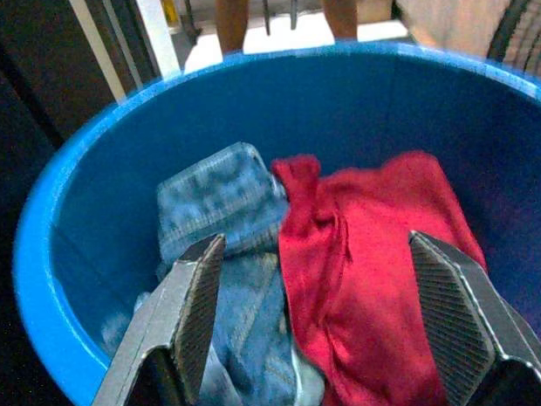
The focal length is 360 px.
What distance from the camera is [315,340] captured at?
0.236m

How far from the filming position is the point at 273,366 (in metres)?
0.233

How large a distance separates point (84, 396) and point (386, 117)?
0.281 m

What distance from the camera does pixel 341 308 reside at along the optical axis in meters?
0.232

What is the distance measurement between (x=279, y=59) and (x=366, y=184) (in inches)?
5.03

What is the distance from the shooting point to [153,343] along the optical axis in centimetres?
6.8

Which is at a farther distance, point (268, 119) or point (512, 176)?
point (268, 119)

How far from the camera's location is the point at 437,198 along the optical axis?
0.903ft

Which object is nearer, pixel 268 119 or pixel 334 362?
pixel 334 362

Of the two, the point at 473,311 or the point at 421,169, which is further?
the point at 421,169

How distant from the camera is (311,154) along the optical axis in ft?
1.112

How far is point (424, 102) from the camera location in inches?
10.80

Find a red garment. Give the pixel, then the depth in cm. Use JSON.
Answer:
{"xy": [373, 255], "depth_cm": 25.2}

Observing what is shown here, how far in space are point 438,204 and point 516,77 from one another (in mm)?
100

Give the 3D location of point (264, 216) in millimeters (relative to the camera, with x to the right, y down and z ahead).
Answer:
(-4, 10, 274)

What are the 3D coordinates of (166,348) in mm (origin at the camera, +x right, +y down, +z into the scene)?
(-20, 28, 68)

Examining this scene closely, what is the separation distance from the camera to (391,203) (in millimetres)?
295

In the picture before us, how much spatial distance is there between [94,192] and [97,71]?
0.831 m
